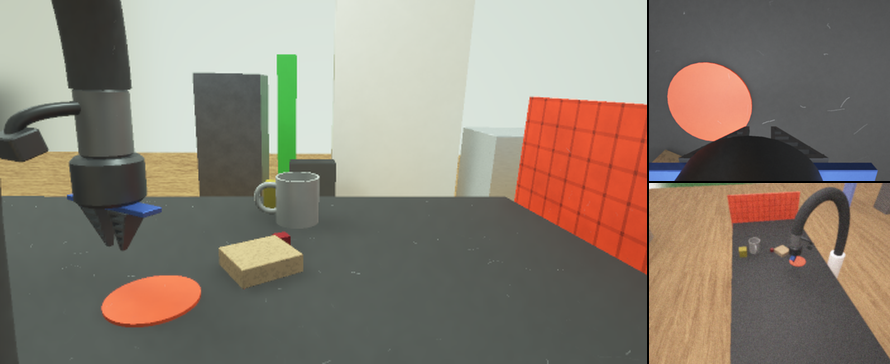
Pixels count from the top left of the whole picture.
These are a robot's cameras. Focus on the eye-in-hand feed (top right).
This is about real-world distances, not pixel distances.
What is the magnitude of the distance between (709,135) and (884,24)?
0.23 metres

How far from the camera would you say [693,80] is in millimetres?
162

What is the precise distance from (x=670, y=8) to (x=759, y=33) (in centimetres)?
9.3

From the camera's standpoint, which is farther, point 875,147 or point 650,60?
point 875,147

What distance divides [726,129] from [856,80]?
0.17m

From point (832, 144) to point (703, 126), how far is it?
167 millimetres

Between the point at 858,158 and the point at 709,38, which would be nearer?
the point at 709,38

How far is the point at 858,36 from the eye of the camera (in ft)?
0.49

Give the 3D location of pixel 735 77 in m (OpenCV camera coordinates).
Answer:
(-0.038, -0.015, 0.160)

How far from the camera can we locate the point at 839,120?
178 mm

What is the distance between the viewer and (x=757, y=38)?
0.15 meters

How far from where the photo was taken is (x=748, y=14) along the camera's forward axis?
0.15m

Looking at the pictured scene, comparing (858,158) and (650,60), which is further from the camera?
(858,158)

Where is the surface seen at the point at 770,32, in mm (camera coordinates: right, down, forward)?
(1, -61, 150)

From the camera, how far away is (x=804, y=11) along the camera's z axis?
144mm

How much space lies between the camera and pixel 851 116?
0.579ft

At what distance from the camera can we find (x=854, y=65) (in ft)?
0.52

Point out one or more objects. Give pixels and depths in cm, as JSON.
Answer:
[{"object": "coaster", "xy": [709, 101], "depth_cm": 16.9}]
